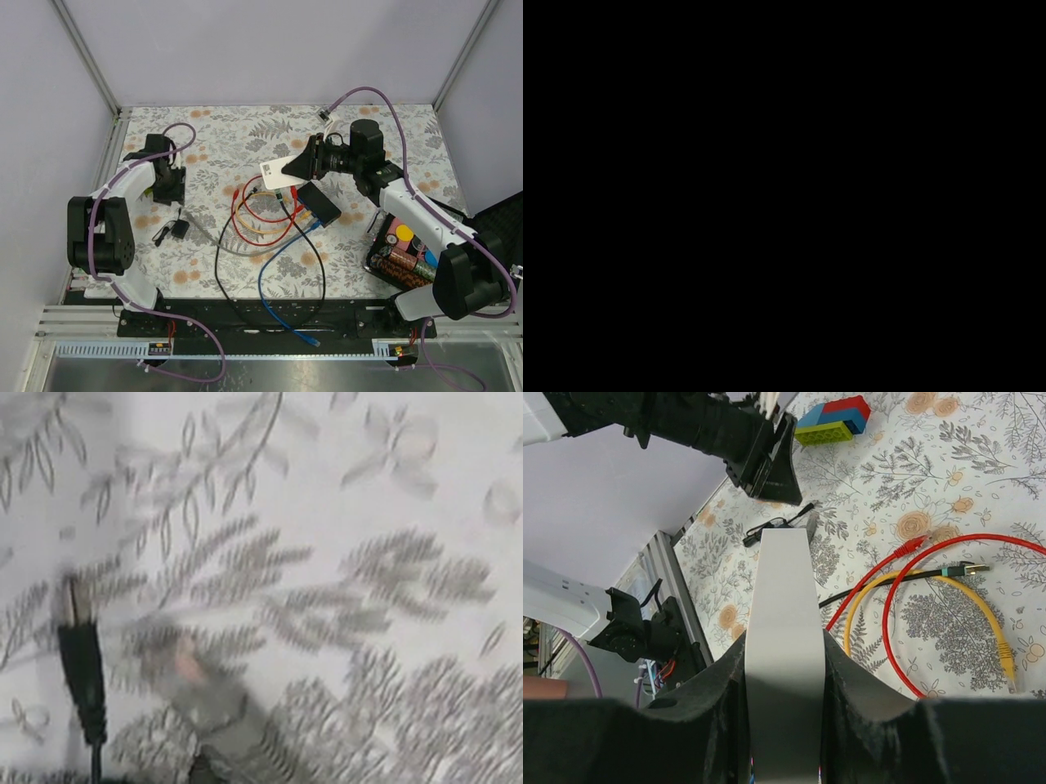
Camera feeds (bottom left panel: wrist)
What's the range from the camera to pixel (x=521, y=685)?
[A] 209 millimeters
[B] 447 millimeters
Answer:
A
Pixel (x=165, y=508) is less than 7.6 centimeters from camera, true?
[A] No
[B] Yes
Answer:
A
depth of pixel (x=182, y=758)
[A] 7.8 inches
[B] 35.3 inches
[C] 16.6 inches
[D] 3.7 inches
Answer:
A
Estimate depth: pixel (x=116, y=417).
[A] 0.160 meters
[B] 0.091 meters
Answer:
A
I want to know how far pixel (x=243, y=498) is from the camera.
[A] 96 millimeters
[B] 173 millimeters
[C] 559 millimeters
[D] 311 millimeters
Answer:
B
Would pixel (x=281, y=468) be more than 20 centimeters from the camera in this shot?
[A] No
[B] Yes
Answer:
A
